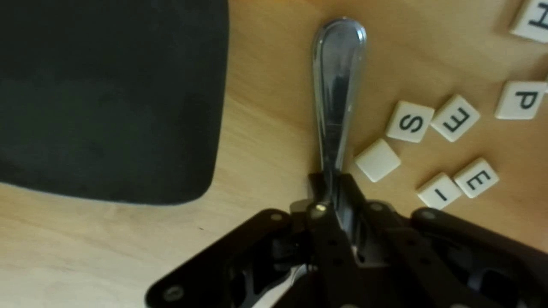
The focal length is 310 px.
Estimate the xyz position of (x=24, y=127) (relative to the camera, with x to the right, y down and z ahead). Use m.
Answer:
(-0.088, -0.010, 0.111)

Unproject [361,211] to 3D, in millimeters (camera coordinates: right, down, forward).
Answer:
(35, 23, 127)

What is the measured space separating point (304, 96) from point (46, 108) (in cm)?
10.3

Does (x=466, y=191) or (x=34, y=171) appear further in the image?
(x=466, y=191)

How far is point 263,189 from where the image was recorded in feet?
0.570

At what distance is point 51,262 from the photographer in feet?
0.631

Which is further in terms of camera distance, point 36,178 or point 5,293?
point 5,293

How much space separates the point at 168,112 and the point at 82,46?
0.036 meters

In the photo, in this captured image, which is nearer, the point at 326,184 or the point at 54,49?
the point at 54,49

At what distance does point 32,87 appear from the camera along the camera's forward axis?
110 millimetres

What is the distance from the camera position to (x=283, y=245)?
119 millimetres

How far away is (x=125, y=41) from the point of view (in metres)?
0.113

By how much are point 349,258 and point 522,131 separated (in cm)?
13.6

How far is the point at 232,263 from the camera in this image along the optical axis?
0.094 meters

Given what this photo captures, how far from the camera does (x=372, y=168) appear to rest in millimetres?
166

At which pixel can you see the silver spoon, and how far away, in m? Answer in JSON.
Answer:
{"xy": [335, 98], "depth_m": 0.146}

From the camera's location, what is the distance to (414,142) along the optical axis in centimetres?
16.0
